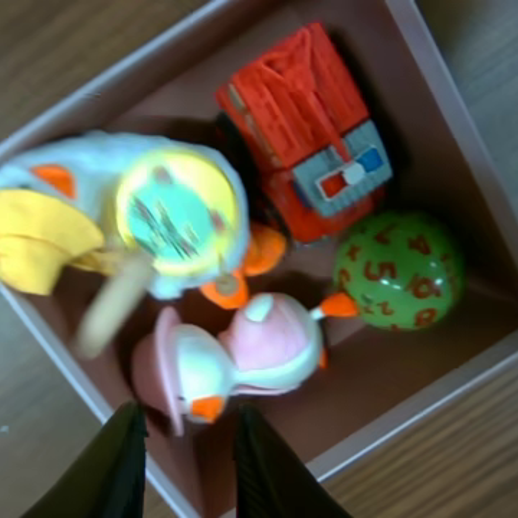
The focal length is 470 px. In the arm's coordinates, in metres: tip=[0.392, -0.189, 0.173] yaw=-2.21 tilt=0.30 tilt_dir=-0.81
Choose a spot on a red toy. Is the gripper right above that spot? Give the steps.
Red toy: at (289, 101)
Spot straight below the gripper: (179, 297)
Gap right in the picture ≈ 0.045 m
Gap up in the picture ≈ 0.083 m
Picture right, in the arm's axes = (cos(yaw), sin(yaw)) = (cos(-2.21), sin(-2.21)) = (-0.597, -0.803)
Picture up, in the arm's axes = (-sin(yaw), cos(yaw)) = (0.803, -0.597)
Move = gap right × picture right + gap up × picture up = 0.045 × (-0.597, -0.803) + 0.083 × (0.803, -0.597) = (0.040, -0.086) m
New position = tip + move = (0.392, -0.189) + (0.040, -0.086) = (0.432, -0.275) m
Length of the move = √(0.040² + (-0.086)²) = 0.095 m
Lined up (within 0.02 m)? 0.095 ≥ 0.02, so no
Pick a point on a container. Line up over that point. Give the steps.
Container: at (396, 373)
Spot straight below the gripper: (179, 297)
Gap right in the picture ≈ 0.109 m
Gap up in the picture ≈ -0.043 m
Picture right, in the arm's axes = (cos(yaw), sin(yaw)) = (cos(-2.21), sin(-2.21)) = (-0.597, -0.803)
Picture up, in the arm's axes = (-sin(yaw), cos(yaw)) = (0.803, -0.597)
Move = gap right × picture right + gap up × picture up = 0.109 × (-0.597, -0.803) + (-0.043) × (0.803, -0.597) = (-0.100, -0.062) m
New position = tip + move = (0.392, -0.189) + (-0.100, -0.062) = (0.292, -0.251) m
Length of the move = √((-0.100)² + (-0.062)²) = 0.118 m
Lined up to begin with (within 0.02 m)? 0.118 ≥ 0.02, so no
